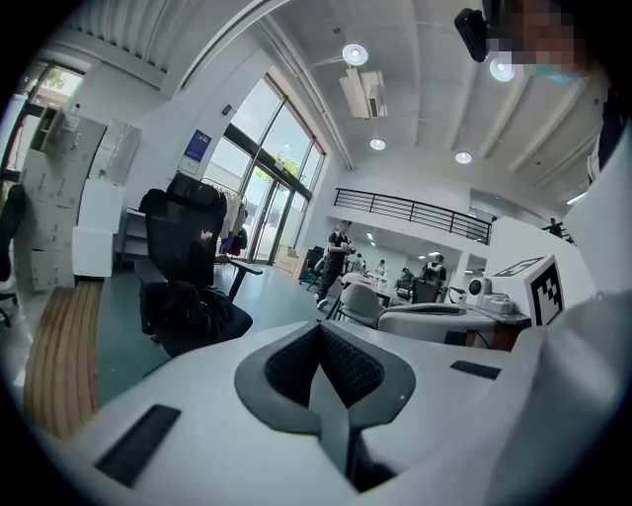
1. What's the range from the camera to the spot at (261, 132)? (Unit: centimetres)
274.6 cm
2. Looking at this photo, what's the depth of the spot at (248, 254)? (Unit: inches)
137.1 in
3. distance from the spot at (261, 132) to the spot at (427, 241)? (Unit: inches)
227.8 in
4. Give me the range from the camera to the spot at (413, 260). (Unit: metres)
6.172 m
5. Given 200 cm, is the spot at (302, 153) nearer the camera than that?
no
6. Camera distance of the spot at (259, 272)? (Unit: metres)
0.847 m
